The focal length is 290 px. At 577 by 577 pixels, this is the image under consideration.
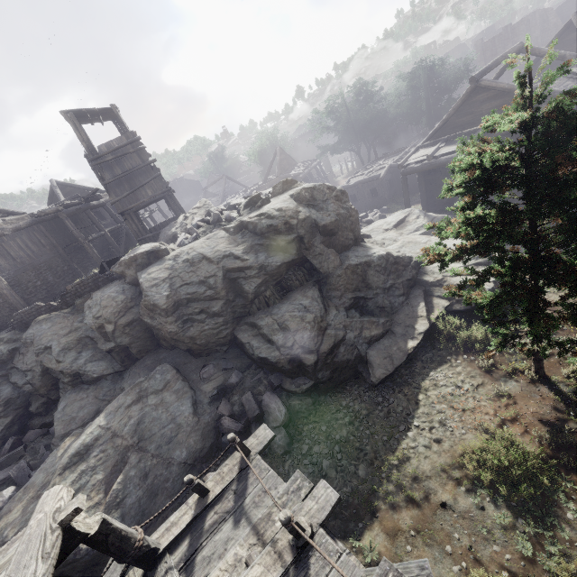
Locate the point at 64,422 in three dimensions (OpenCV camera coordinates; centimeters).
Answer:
(-963, 576, 1241)

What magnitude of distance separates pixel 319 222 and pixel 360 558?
1070 centimetres

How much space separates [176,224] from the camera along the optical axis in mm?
18312

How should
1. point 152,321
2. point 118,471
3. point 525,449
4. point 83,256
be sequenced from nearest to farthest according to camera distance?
point 525,449, point 118,471, point 152,321, point 83,256

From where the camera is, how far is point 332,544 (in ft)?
15.3

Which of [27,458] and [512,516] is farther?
[27,458]

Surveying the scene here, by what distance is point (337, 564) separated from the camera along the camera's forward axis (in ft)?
14.5

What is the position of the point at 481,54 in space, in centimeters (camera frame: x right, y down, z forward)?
(4093, -4952, 6106)

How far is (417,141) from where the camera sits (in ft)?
109

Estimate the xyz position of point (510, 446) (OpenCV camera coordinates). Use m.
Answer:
(5.52, 3.93, 7.16)

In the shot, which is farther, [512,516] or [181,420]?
[181,420]

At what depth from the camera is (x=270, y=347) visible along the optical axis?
35.6 feet

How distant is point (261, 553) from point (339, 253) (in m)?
11.1

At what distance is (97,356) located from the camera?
13.6m

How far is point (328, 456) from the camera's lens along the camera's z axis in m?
8.70

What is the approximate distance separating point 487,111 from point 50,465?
85.4ft

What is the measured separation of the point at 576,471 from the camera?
639 centimetres

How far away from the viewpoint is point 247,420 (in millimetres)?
10320

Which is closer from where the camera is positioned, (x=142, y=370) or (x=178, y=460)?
(x=178, y=460)

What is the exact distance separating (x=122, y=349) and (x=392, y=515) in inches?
468

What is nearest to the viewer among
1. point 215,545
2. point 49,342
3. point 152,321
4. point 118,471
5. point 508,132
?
point 215,545

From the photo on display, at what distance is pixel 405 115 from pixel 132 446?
4340 centimetres

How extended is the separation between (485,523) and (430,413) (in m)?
2.86
